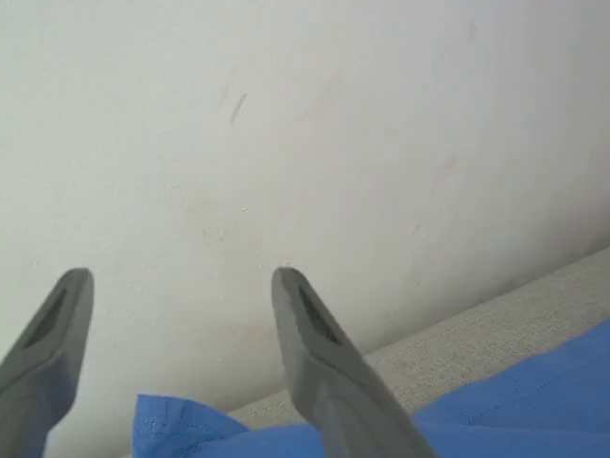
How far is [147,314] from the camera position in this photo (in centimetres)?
27.5

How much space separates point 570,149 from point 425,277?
0.128 meters

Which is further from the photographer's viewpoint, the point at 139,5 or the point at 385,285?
the point at 385,285

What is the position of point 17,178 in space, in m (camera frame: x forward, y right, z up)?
(0.189, -0.128, 0.022)

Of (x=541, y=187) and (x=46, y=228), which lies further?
(x=541, y=187)

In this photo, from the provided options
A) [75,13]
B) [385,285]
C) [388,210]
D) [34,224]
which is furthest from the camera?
[385,285]

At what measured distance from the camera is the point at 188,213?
0.244m

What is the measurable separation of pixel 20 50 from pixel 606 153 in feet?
1.261

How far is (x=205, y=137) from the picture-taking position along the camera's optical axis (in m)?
0.222

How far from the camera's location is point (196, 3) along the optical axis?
18.4 cm

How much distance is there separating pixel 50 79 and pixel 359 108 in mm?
153

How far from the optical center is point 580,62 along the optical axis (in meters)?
0.307

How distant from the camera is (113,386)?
299 millimetres

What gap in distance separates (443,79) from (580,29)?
89 millimetres

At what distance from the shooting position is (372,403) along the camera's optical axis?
0.075m

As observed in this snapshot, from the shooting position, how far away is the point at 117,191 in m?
0.217

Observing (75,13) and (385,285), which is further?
(385,285)

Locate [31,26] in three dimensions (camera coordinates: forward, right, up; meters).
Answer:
(0.159, -0.103, 0.078)

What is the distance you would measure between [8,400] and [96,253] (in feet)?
0.596

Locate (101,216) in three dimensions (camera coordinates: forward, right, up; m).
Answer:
(0.221, -0.101, 0.006)

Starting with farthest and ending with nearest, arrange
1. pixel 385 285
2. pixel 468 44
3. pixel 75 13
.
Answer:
pixel 385 285 > pixel 468 44 > pixel 75 13

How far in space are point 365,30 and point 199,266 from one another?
152 millimetres

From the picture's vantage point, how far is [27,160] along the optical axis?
0.187 metres
